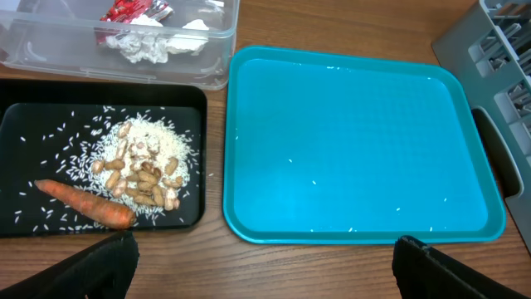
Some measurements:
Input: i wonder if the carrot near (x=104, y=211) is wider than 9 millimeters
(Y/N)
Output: Y.
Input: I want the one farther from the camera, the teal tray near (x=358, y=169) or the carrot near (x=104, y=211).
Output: The teal tray.
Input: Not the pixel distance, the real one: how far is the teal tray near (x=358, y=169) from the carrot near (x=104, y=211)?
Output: 334 millimeters.
